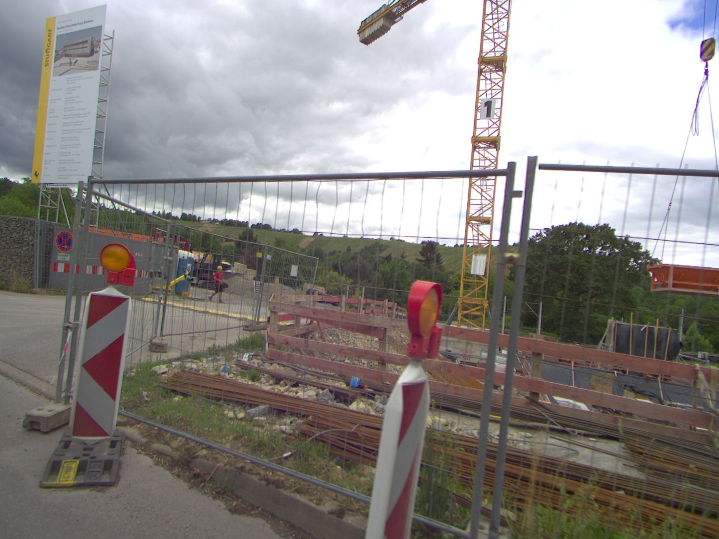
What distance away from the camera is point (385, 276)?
7644 cm

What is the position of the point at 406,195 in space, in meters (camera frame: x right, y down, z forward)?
(0.25, -0.39, 2.43)

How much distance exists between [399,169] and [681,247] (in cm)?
126

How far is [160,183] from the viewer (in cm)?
327

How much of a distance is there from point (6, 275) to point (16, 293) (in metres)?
0.96

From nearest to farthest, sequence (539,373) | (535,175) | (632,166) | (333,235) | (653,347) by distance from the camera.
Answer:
(632,166), (535,175), (333,235), (539,373), (653,347)

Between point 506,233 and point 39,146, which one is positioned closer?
point 506,233

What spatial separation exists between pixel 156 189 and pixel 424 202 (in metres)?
2.08

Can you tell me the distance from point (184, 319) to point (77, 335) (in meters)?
3.75

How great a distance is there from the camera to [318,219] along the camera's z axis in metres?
2.59

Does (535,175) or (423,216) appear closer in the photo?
(535,175)

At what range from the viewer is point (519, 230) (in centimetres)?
213

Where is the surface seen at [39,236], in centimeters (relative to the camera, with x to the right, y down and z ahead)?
(-875, -86, 1175)

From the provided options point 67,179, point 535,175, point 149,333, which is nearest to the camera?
point 535,175

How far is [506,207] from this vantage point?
2.19 metres

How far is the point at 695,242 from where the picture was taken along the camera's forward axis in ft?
6.19

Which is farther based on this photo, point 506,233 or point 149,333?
point 149,333

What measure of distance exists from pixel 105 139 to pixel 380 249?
596 inches

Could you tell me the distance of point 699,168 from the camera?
1.87m

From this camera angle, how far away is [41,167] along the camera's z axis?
14.6m

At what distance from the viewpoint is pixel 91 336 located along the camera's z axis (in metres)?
7.08

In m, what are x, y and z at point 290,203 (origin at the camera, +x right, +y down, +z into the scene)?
(-0.43, -0.39, 2.71)

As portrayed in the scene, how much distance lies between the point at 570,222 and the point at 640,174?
273 ft
